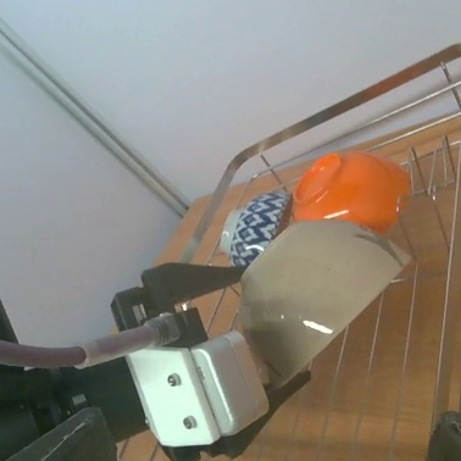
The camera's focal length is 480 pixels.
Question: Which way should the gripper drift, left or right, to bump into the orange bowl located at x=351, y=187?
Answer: right

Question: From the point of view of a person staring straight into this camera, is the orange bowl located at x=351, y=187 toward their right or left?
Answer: left

